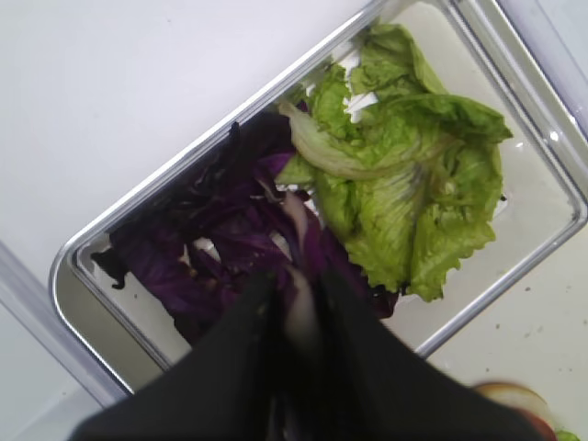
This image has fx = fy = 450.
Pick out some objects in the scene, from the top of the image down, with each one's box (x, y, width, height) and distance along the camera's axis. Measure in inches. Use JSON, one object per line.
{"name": "clear plastic container", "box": [52, 0, 536, 368], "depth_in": 9.3}
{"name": "green lettuce leaf", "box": [350, 24, 97, 76], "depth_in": 8.8}
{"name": "green lettuce leaf", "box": [308, 64, 51, 77], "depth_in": 8.5}
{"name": "green lettuce leaf", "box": [281, 84, 27, 21], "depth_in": 8.5}
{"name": "green lettuce leaf", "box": [346, 94, 166, 75], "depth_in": 8.8}
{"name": "green lettuce leaf", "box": [278, 101, 120, 78], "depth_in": 8.3}
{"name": "purple cabbage", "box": [92, 113, 304, 231], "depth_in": 8.6}
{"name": "green lettuce leaf", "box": [276, 154, 38, 33], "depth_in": 8.6}
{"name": "green lettuce leaf", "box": [343, 164, 82, 128], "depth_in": 9.0}
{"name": "green lettuce leaf", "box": [314, 172, 44, 68], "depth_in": 8.4}
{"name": "green lettuce leaf", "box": [411, 204, 84, 97], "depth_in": 8.7}

